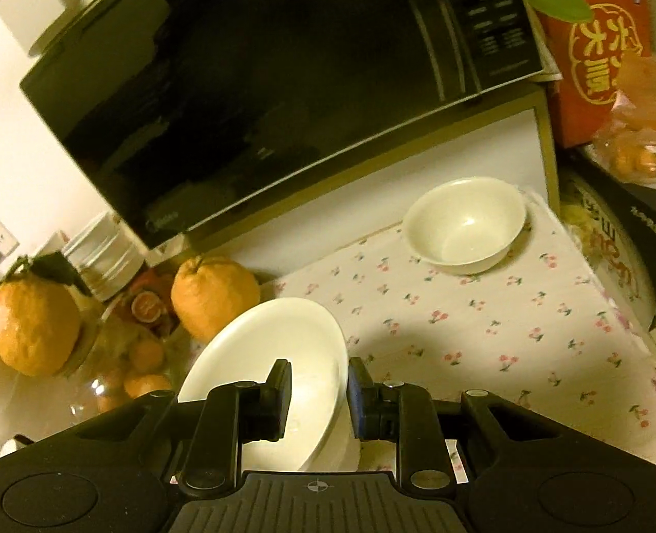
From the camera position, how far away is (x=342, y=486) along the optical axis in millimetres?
55

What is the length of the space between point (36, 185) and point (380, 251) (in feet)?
2.35

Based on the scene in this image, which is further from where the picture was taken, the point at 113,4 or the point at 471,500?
the point at 113,4

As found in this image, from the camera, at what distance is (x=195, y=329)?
366 millimetres

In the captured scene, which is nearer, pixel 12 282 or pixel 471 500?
pixel 471 500

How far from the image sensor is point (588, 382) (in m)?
0.20

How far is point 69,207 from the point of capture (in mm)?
664

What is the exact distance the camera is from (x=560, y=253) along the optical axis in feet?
0.93

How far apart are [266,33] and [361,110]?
0.10 metres

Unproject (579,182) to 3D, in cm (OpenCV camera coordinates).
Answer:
(41.4, -14.1, 52.4)

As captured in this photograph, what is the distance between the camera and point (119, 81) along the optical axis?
26.0 cm

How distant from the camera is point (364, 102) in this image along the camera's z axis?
0.29 m

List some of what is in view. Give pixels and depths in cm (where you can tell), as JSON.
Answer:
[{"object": "red carton", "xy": [590, 29]}, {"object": "small white bowl", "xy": [465, 232], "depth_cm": 35.7}]

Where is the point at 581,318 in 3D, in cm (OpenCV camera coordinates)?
(18.7, 3.7, 23.7)

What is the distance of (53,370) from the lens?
27.5 centimetres

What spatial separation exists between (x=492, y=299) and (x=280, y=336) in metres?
0.19

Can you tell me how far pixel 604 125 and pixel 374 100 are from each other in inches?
15.09

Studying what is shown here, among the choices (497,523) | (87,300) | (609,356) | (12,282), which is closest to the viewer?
(497,523)
